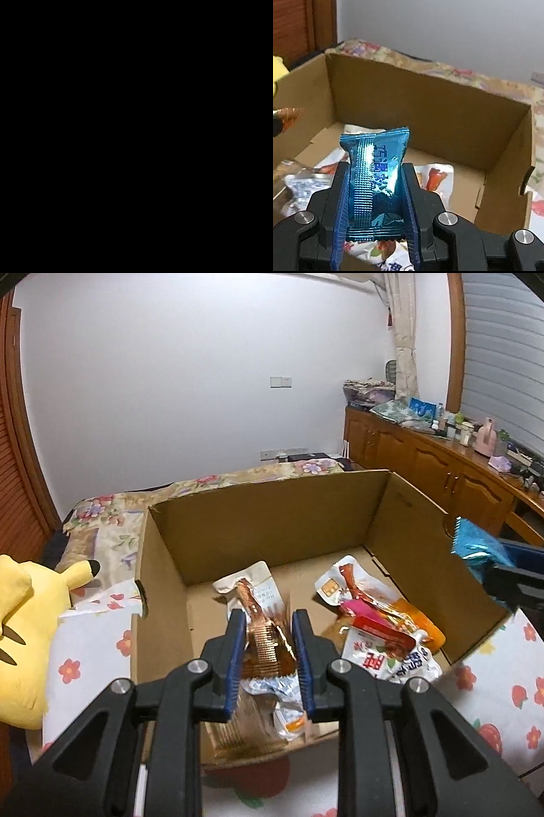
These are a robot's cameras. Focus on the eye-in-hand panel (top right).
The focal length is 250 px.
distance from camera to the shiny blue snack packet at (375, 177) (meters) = 0.11
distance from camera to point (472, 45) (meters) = 1.90
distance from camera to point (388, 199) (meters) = 0.11
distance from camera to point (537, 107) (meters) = 1.09
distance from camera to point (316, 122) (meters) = 0.38
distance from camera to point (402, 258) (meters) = 0.23
